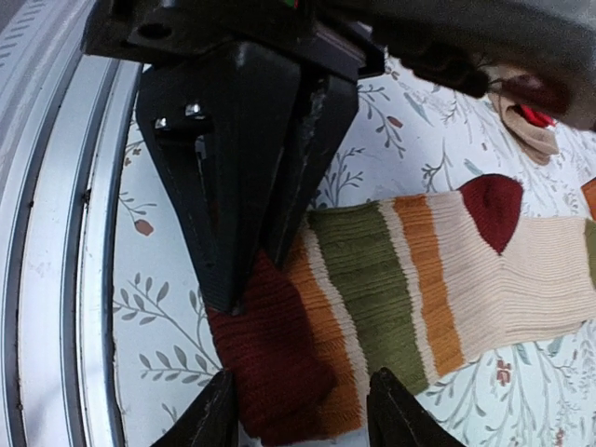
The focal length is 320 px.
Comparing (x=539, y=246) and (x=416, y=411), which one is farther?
(x=539, y=246)

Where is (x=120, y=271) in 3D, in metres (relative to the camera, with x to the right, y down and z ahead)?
(-0.070, 0.019, 0.109)

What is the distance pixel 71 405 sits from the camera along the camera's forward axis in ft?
0.270

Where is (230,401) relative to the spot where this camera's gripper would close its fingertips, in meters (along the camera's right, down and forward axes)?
(-0.022, 0.002, -0.009)

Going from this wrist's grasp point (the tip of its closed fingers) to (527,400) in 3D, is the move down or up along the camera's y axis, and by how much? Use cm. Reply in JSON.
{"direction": "down", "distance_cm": 5.4}

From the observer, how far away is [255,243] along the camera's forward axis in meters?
0.090

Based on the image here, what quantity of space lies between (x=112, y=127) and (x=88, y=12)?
12.6 centimetres

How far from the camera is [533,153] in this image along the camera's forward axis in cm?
23.3

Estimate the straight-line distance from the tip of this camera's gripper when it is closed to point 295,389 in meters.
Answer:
0.004

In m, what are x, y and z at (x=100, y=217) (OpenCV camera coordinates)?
(-0.084, -0.002, 0.115)

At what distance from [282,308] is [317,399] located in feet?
0.111

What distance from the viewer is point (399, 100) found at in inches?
7.84

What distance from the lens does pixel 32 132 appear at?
117 millimetres

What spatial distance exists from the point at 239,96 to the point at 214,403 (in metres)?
0.077

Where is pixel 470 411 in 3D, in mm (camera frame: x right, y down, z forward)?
(86, 95, 123)

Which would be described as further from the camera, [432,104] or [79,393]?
[432,104]

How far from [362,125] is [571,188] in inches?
9.98

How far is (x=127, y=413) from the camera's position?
0.291ft

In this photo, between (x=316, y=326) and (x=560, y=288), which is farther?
(x=560, y=288)

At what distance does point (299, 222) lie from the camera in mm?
101

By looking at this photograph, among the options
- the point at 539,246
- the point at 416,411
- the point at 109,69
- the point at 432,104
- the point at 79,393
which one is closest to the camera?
the point at 416,411

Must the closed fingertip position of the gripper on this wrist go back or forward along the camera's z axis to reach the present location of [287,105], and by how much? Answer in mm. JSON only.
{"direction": "back", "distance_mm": 17}

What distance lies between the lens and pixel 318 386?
94 millimetres

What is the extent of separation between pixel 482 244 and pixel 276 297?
0.386 feet

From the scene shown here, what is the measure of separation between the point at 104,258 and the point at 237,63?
0.093 metres

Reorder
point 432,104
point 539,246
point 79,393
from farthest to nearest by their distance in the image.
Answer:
point 432,104 > point 539,246 > point 79,393

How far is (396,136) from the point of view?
0.596ft
